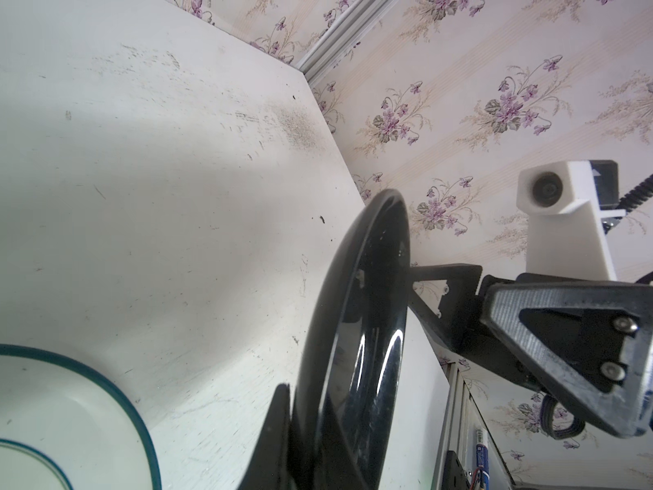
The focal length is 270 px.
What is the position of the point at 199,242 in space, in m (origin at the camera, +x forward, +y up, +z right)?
(0.243, 0.002, -0.118)

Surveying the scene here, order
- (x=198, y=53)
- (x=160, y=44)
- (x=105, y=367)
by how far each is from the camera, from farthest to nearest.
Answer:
(x=198, y=53)
(x=160, y=44)
(x=105, y=367)

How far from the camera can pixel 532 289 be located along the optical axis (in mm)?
138

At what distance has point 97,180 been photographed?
0.19 meters

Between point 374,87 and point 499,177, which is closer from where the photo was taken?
point 499,177

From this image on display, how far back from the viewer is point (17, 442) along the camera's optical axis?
11.9 centimetres

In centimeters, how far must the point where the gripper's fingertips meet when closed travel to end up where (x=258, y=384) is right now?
16.8

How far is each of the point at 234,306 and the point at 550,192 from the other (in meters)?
0.25

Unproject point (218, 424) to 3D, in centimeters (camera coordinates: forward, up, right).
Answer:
(20.1, -12.6, -8.2)

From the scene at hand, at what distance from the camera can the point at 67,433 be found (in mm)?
133

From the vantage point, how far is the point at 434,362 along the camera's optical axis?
575 millimetres

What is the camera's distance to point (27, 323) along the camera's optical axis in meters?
0.14

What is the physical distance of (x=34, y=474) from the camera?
121mm

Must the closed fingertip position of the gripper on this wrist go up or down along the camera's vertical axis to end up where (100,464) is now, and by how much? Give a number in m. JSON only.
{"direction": "down", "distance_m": 0.062}

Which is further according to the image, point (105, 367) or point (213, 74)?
point (213, 74)

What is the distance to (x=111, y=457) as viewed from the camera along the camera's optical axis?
5.61 inches

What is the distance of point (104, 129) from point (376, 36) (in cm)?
58.5

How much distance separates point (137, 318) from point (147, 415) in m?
0.06

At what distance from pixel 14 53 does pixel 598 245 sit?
0.41 meters

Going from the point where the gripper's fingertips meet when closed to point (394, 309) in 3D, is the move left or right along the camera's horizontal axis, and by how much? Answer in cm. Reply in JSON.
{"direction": "right", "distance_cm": 5.3}

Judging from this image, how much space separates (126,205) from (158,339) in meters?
0.10

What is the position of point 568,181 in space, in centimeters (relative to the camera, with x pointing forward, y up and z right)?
(18.4, 3.7, 14.8)

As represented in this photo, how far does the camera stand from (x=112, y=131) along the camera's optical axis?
0.706 ft

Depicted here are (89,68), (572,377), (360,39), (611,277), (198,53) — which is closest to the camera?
(572,377)

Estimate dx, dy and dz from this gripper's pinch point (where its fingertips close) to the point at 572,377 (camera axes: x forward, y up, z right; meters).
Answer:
(0.042, -0.006, 0.120)

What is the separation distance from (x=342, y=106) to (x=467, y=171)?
312mm

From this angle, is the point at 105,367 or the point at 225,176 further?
the point at 225,176
